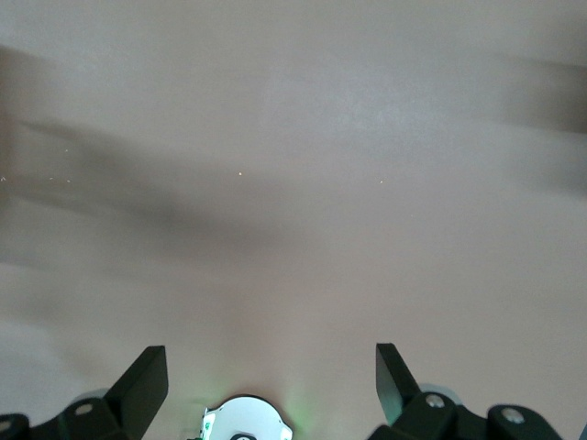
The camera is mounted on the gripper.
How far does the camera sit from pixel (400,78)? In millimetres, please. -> 581 millimetres
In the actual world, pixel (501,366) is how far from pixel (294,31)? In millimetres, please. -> 740 millimetres
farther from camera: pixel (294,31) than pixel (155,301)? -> No
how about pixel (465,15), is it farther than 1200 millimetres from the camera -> No
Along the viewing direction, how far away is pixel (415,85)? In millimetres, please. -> 583 millimetres
